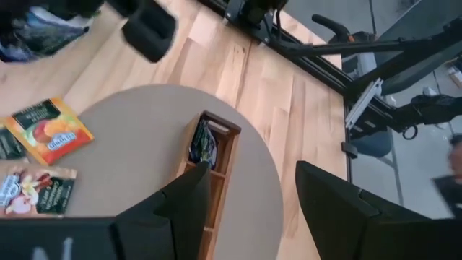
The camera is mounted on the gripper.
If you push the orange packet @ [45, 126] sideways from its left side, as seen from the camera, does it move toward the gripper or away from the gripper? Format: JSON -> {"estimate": "toward the gripper"}
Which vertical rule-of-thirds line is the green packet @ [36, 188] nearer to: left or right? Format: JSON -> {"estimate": "left"}
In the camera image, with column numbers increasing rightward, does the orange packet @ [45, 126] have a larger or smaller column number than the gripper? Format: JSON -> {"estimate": "smaller"}
